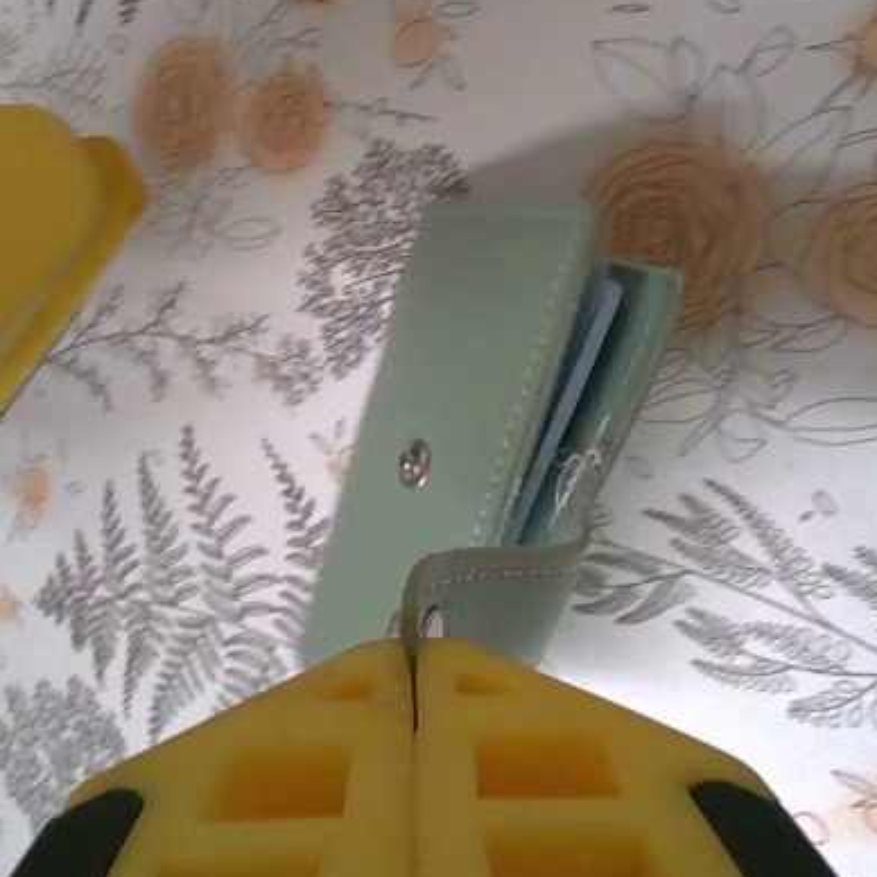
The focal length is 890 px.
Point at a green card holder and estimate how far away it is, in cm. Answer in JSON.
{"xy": [498, 267], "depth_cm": 15.8}
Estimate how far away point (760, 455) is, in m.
0.166
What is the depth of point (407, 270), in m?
0.181
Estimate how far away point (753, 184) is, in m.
0.169
